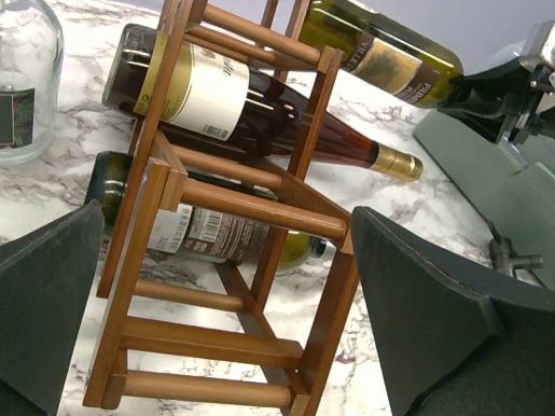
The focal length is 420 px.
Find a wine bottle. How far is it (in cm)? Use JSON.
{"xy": [388, 55], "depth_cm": 45.6}
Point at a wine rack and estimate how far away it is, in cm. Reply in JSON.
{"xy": [295, 370], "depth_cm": 25.7}
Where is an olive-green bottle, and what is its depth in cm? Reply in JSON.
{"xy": [199, 233], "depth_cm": 34.8}
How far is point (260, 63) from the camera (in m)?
0.435
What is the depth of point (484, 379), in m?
0.068
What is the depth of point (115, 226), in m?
0.303
